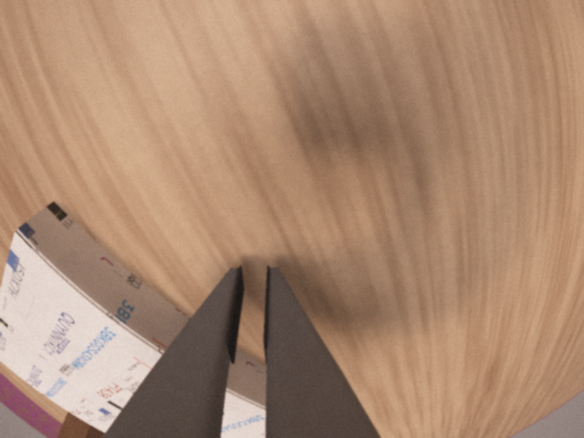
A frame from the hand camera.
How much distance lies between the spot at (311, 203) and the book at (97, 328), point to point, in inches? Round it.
4 in.
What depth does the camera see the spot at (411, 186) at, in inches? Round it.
4 in.
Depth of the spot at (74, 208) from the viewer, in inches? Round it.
4 in.
